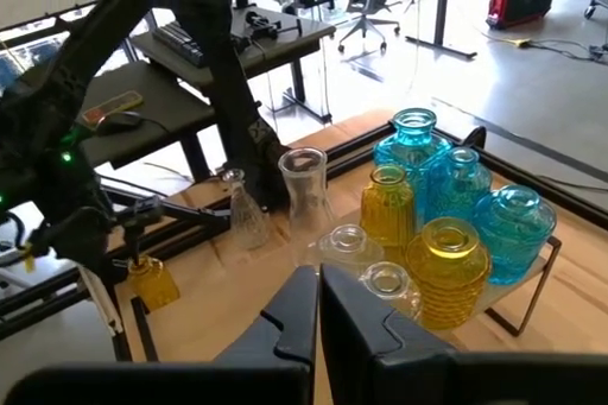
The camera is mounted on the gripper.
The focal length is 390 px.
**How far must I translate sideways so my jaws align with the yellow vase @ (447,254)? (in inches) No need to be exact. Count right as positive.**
5

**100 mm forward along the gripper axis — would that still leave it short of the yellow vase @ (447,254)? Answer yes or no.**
yes

